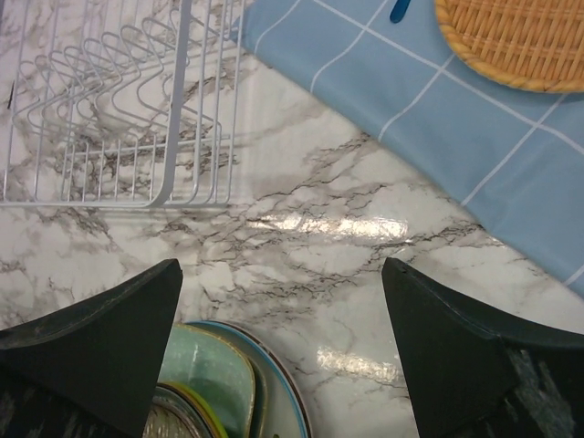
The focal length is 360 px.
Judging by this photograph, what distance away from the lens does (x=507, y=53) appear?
246 millimetres

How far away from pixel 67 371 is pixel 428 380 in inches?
3.52

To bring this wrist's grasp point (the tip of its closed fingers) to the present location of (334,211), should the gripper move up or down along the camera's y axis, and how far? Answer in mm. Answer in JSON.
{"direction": "up", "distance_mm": 28}

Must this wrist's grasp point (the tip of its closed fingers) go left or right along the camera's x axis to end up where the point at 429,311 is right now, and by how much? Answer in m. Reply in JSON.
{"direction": "right", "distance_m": 0.043}

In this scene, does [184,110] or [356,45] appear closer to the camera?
[356,45]

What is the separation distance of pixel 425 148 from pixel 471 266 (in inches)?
3.69

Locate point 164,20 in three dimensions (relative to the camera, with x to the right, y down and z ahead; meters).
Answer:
(-0.160, -0.247, 0.437)

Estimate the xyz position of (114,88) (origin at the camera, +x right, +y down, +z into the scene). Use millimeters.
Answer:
(-237, -175, 468)

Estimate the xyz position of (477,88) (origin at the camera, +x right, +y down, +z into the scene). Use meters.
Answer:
(0.138, -0.099, 0.268)

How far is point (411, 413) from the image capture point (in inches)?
10.59

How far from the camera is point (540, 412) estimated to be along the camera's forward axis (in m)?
0.058

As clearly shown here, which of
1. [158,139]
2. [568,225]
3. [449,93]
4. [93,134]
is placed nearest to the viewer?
[568,225]

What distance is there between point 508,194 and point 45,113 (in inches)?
24.38

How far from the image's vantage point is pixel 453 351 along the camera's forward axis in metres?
0.083

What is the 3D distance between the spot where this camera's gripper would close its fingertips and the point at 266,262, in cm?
19.1

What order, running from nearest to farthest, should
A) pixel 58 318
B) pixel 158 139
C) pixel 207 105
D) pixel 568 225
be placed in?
1. pixel 58 318
2. pixel 568 225
3. pixel 207 105
4. pixel 158 139

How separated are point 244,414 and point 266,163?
8.54 inches

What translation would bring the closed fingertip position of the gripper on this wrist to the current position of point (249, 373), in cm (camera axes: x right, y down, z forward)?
(-2.7, 9.4, 11.7)

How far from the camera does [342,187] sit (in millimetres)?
311

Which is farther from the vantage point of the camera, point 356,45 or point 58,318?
point 356,45

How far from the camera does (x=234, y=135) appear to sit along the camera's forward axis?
0.371 meters

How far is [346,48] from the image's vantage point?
318mm

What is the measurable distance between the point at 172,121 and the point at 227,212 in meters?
0.127

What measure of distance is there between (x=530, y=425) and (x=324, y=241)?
25.4cm

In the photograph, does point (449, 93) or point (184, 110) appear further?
point (184, 110)

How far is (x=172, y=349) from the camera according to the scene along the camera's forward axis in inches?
12.47

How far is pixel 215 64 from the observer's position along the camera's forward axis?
1.288 ft
